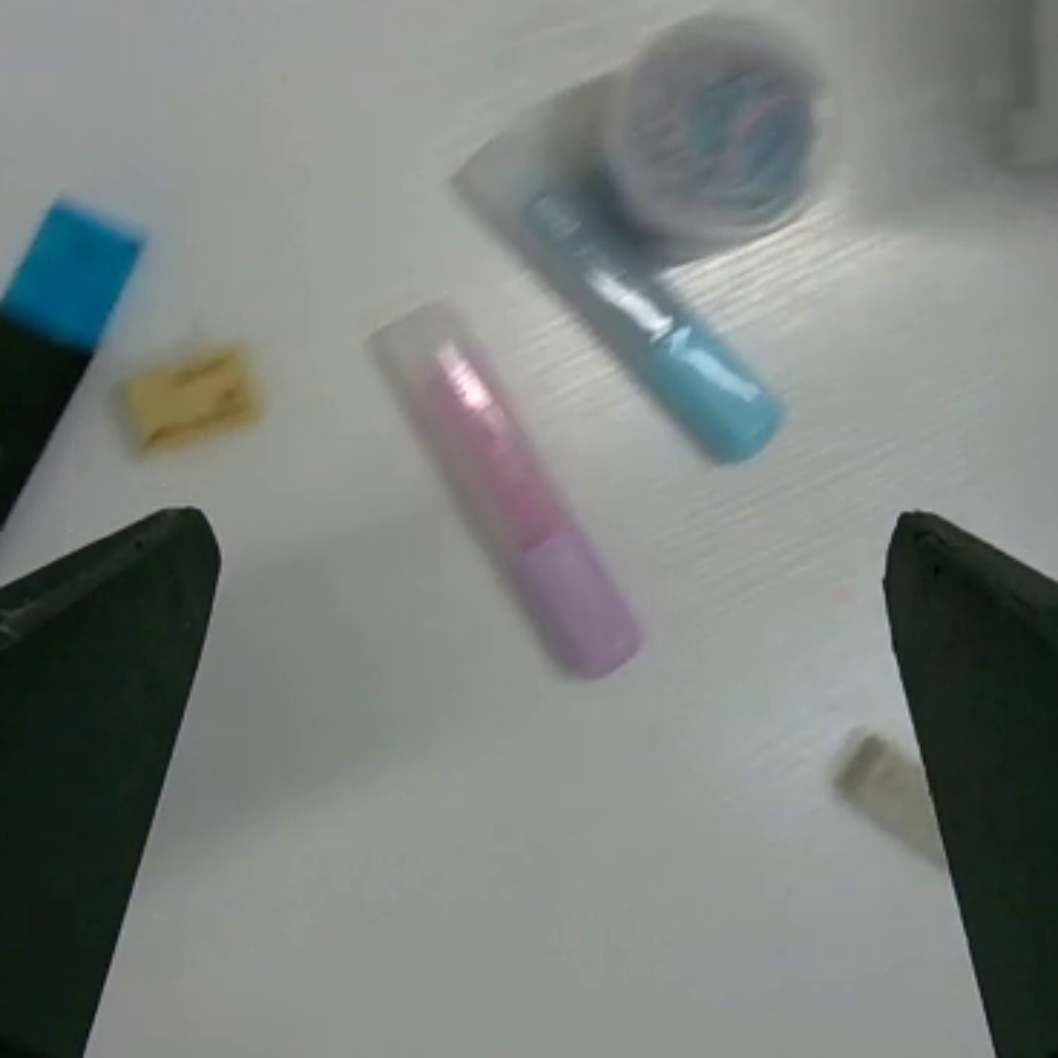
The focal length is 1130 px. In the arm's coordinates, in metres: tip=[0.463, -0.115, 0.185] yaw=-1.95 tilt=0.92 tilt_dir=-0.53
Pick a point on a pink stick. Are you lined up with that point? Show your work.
Pink stick: at (510, 484)
Where the gripper would land, going straight down: (457, 480)
Offset right in the picture ~ 0.015 m
Offset up in the picture ~ -0.002 m
Picture right, in the arm's axes = (cos(yaw), sin(yaw)) = (cos(-1.95), sin(-1.95)) = (-0.370, -0.929)
Picture up, in the arm's axes = (-sin(yaw), cos(yaw)) = (0.929, -0.370)
Move = offset right * picture right + offset up * picture up = 0.015 * (-0.370, -0.929) + (-0.002) * (0.929, -0.370) = (-0.007, -0.013) m
Target = tip + move = (0.463, -0.115) + (-0.007, -0.013) = (0.456, -0.128) m
Distance to move = sqrt((-0.007)**2 + (-0.013)**2) = 0.015 m
Lined up (within 0.02 m)? 0.015 < 0.02, so yes
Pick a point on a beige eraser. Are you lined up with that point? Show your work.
Beige eraser: at (191, 398)
Where the gripper would land, going straight down: (457, 480)
Offset right in the picture ~ -0.072 m
Offset up in the picture ~ 0.023 m
Picture right, in the arm's axes = (cos(yaw), sin(yaw)) = (cos(-1.95), sin(-1.95)) = (-0.370, -0.929)
Picture up, in the arm's axes = (-sin(yaw), cos(yaw)) = (0.929, -0.370)
Move = offset right * picture right + offset up * picture up = -0.072 * (-0.370, -0.929) + 0.023 * (0.929, -0.370) = (0.048, 0.058) m
Target = tip + move = (0.463, -0.115) + (0.048, 0.058) = (0.511, -0.057) m
Distance to move = sqrt(0.048**2 + 0.058**2) = 0.075 m
Lined up (within 0.02 m)? 0.075 >= 0.02, so no
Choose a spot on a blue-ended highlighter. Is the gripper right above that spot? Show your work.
Blue-ended highlighter: at (12, 389)
Where the gripper would land, going straight down: (457, 480)
Offset right in the picture ~ -0.117 m
Offset up in the picture ~ 0.026 m
Picture right, in the arm's axes = (cos(yaw), sin(yaw)) = (cos(-1.95), sin(-1.95)) = (-0.370, -0.929)
Picture up, in the arm's axes = (-sin(yaw), cos(yaw)) = (0.929, -0.370)
Move = offset right * picture right + offset up * picture up = -0.117 * (-0.370, -0.929) + 0.026 * (0.929, -0.370) = (0.067, 0.099) m
Target = tip + move = (0.463, -0.115) + (0.067, 0.099) = (0.530, -0.016) m
Distance to move = sqrt(0.067**2 + 0.099**2) = 0.120 m
Lined up (within 0.02 m)? 0.120 >= 0.02, so no
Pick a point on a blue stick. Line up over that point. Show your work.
Blue stick: at (654, 323)
Where the gripper would land, going straight down: (457, 480)
Offset right in the picture ~ 0.055 m
Offset up in the picture ~ 0.045 m
Picture right, in the arm's axes = (cos(yaw), sin(yaw)) = (cos(-1.95), sin(-1.95)) = (-0.370, -0.929)
Picture up, in the arm's axes = (-sin(yaw), cos(yaw)) = (0.929, -0.370)
Move = offset right * picture right + offset up * picture up = 0.055 * (-0.370, -0.929) + 0.045 * (0.929, -0.370) = (0.021, -0.068) m
Target = tip + move = (0.463, -0.115) + (0.021, -0.068) = (0.484, -0.183) m
Distance to move = sqrt(0.021**2 + (-0.068)**2) = 0.071 m
Lined up to begin with (within 0.02 m)? 0.071 >= 0.02, so no
